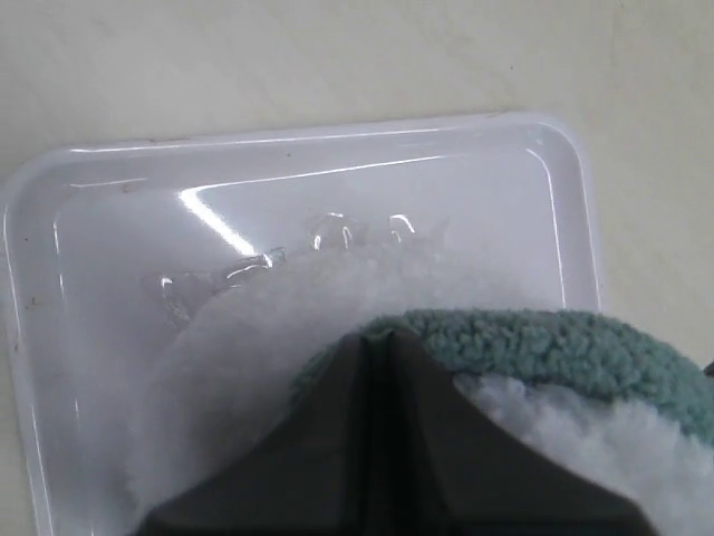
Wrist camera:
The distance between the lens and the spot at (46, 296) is 22 centimetres.
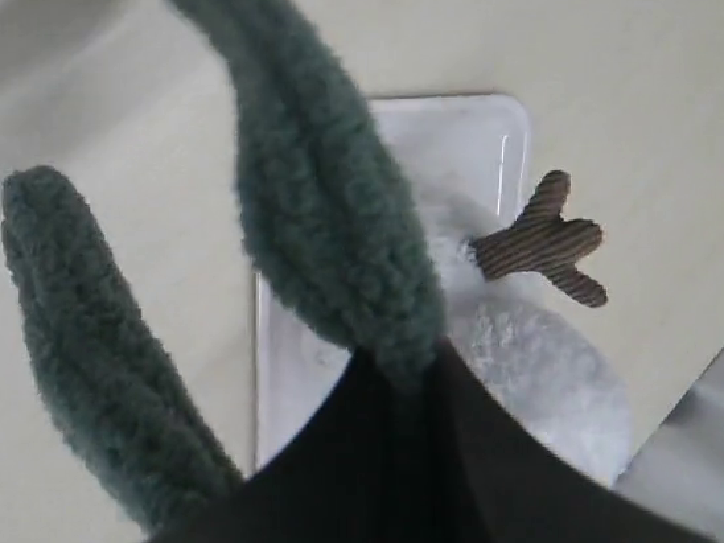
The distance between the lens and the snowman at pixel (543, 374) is 28 centimetres.
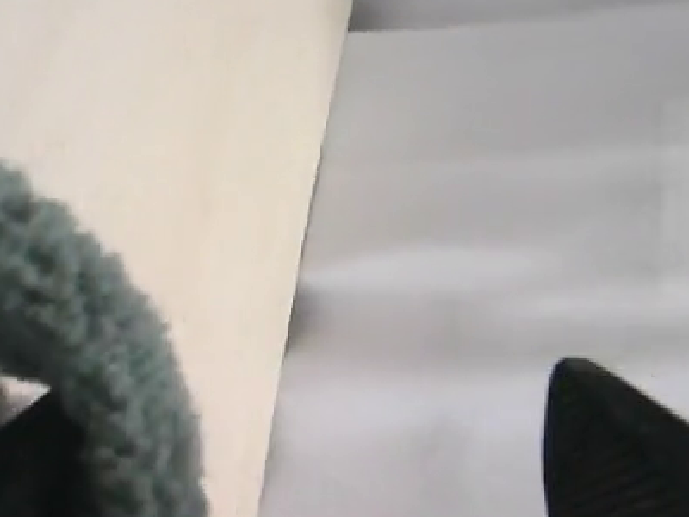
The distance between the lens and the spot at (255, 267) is 52 centimetres.
